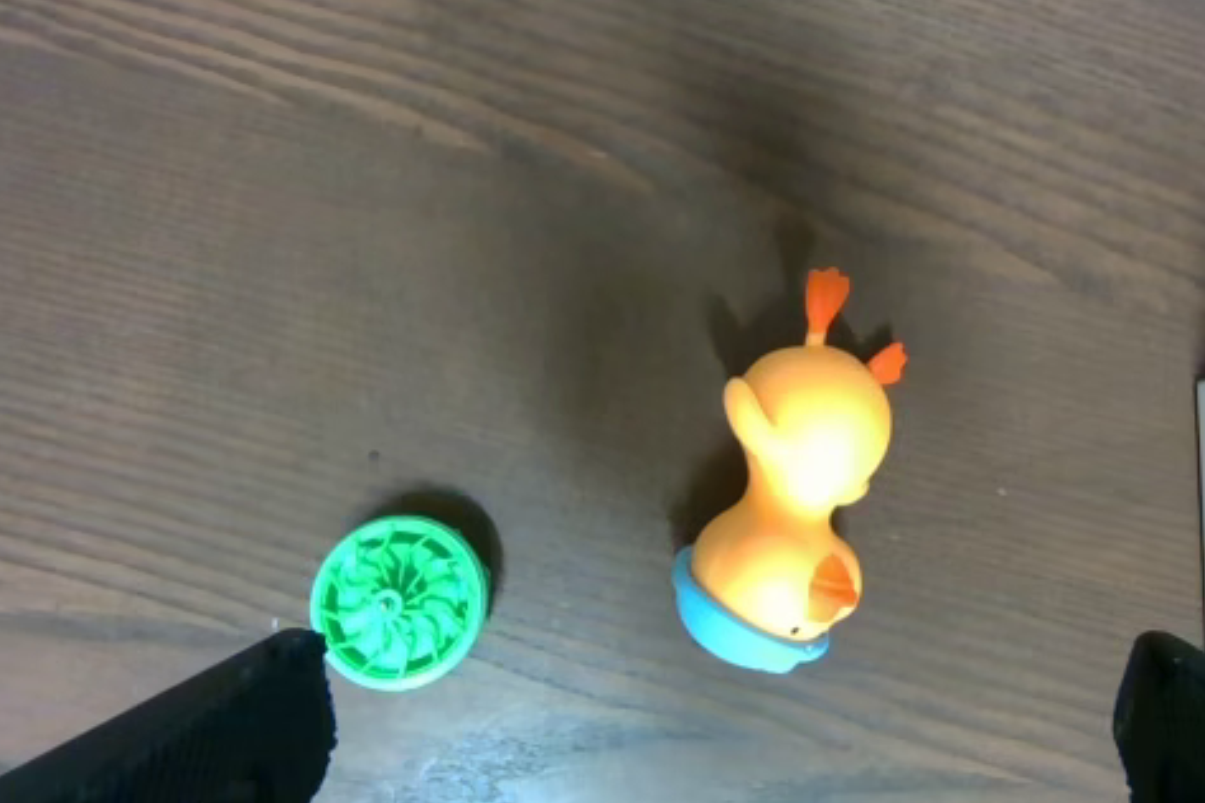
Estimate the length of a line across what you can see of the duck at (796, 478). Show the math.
Real size ~ 10.0 cm
Edge pixels: (742, 664), (834, 349)
Size in the image = sqrt((834 - 742)**2 + (664 - 349)**2) = 328 px
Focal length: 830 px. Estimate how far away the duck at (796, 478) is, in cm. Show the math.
Depth = focal length * real size / size in the image = 830 * 10.0 / 328 = 25.3 cm
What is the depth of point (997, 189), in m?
0.323
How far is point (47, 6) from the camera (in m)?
0.294
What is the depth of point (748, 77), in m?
0.319
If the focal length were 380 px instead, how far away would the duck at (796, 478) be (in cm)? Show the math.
Depth = focal length * real size / size in the image = 380 * 10.0 / 328 = 11.6 cm
